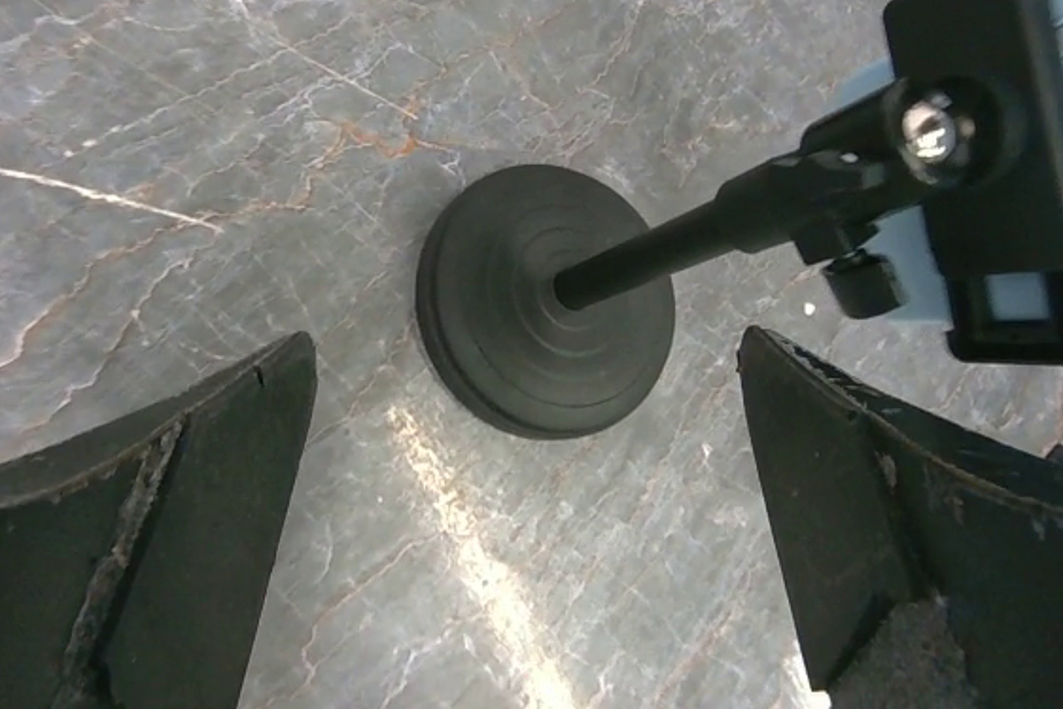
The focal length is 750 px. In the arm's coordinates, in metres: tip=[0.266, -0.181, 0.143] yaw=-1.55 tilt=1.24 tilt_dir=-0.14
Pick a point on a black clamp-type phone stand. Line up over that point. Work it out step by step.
Black clamp-type phone stand: at (543, 293)
Going straight down, the gripper lands at: (373, 419)
Gap right in the image ≈ 0.058 m
Gap up in the image ≈ 0.048 m
Image right, in the arm's axes = (cos(yaw), sin(yaw)) = (cos(-1.55), sin(-1.55)) = (0.021, -1.000)
Image up, in the arm's axes = (-sin(yaw), cos(yaw)) = (1.000, 0.021)
Move = gap right * image right + gap up * image up = 0.058 * (0.021, -1.000) + 0.048 * (1.000, 0.021) = (0.049, -0.057) m
Target = tip + move = (0.266, -0.181) + (0.049, -0.057) = (0.315, -0.238) m
Length of the move = sqrt(0.049^2 + (-0.057)^2) = 0.075 m
Lined up before moving (within 0.02 m)? 0.075 >= 0.02, so no
